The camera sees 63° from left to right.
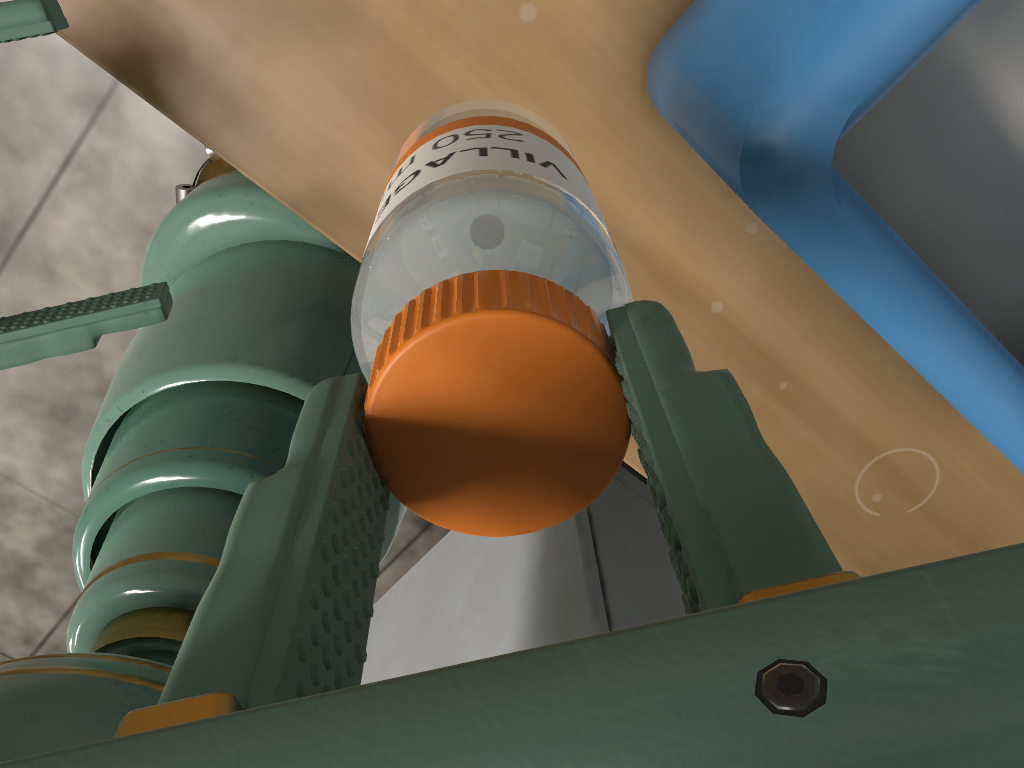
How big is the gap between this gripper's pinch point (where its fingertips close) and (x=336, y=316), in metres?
0.741

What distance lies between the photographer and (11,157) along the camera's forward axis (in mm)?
1178

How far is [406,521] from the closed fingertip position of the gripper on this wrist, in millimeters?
1395

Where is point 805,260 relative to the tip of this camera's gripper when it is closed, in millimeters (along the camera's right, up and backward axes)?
(96, 40, -111)

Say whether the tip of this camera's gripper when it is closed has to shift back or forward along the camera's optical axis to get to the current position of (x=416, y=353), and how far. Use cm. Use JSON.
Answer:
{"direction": "back", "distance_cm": 2.1}

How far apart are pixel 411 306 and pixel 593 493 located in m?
0.046

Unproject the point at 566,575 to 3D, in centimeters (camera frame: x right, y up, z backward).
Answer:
(7.0, -24.7, -107.5)

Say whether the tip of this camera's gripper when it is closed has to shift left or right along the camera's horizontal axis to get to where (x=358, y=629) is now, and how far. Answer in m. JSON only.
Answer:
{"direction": "left", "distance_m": 0.018}

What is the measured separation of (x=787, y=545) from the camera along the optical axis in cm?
8.5

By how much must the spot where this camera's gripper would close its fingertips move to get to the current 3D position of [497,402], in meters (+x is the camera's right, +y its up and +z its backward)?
(0.001, -0.003, 0.016)

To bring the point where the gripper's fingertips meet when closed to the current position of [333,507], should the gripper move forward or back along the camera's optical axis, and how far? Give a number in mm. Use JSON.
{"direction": "back", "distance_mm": 36}

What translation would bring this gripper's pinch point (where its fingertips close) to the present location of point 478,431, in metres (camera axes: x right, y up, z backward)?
(-0.003, -0.007, 0.013)

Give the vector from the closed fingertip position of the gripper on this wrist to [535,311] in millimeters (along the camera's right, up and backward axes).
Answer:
(7, 12, 21)

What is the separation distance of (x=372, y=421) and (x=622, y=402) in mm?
41

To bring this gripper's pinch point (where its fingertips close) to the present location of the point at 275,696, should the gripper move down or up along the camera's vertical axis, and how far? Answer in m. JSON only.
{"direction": "down", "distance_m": 0.032}

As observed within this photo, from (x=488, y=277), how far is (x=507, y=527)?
0.147ft

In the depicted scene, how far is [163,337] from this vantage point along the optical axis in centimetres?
82.0

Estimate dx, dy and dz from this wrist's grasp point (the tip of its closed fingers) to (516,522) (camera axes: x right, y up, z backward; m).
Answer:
(0.004, -0.024, 0.004)

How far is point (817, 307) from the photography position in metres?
0.452

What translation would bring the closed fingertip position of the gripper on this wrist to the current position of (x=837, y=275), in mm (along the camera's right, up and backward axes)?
(106, 35, -110)
